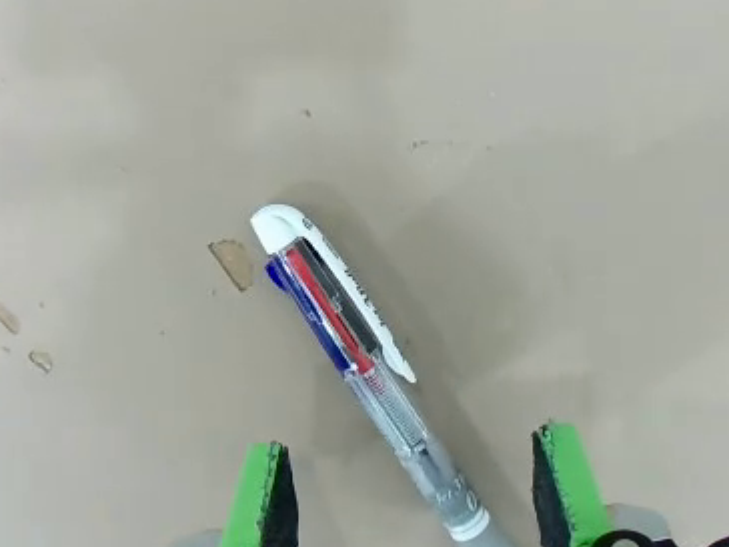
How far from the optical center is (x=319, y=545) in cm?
18.0

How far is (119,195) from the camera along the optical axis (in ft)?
0.50

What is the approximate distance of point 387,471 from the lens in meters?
0.17

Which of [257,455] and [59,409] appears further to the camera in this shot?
[59,409]

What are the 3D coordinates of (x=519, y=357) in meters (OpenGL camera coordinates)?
(0.036, -0.020, -0.165)

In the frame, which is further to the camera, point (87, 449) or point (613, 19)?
point (87, 449)

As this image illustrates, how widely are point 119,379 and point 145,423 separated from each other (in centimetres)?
1.3

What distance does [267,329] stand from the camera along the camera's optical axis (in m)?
0.16

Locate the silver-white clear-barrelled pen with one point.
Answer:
(383, 393)

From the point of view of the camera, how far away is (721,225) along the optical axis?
0.16 metres

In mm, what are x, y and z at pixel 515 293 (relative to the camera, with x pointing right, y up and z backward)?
(34, -4, -160)

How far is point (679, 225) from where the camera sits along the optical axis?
0.514 ft

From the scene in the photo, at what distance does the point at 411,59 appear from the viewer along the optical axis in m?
0.14

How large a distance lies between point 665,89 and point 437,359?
80 mm

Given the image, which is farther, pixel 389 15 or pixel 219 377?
pixel 219 377

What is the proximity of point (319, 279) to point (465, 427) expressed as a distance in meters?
0.05

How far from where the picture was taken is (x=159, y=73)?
0.14 meters

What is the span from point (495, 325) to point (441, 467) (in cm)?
3.6
